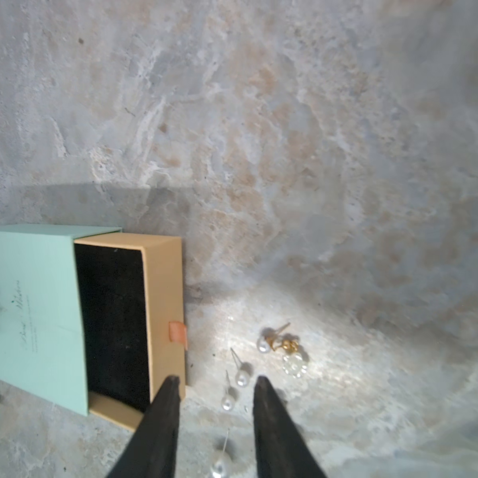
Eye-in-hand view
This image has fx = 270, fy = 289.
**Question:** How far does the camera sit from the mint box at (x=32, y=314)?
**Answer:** 151 mm or so.

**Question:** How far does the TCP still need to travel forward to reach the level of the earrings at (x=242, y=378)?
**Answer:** That'd be 31 mm.

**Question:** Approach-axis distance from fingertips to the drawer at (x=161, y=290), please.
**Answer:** Looks like 41 mm.

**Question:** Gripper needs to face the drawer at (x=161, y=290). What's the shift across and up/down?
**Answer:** Jog 29 mm to the left and 10 mm up.

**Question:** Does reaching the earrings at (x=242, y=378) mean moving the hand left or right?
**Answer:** Right.

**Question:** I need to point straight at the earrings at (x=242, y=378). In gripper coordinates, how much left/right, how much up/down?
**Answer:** The sideways and vertical offset from the gripper's axis to the earrings at (x=242, y=378) is 11 mm to the right and 34 mm down.

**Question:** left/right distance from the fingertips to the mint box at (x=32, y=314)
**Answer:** Approximately 106 mm to the left.

